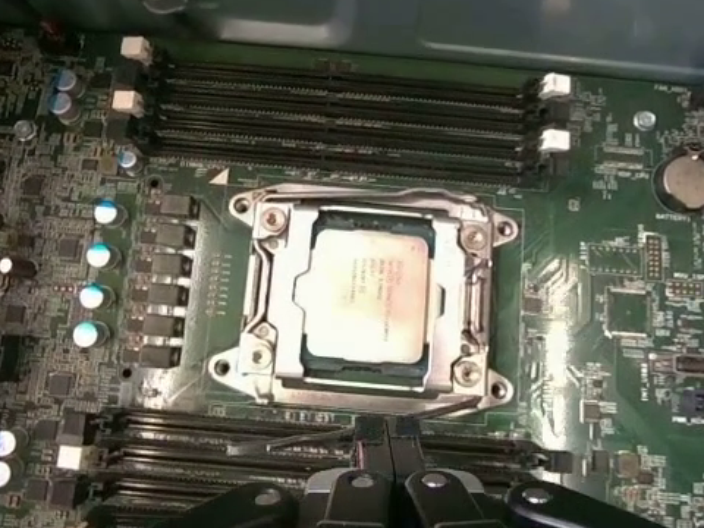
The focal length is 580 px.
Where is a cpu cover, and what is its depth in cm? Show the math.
Pixel: (475, 286)
Edge pixels: (246, 293), (491, 304)
Size in the image = sqrt((491 - 246)^2 + (304 - 293)^2) = 245 px
Physical size: about 8.3 cm
Distance from the camera = focal length * physical size / size in the image = 580 * 8.3 / 245 = 19.6 cm
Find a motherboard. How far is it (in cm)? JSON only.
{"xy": [619, 286], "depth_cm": 20.6}
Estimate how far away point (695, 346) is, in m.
0.203
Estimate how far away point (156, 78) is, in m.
0.205
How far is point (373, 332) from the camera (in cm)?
19.3
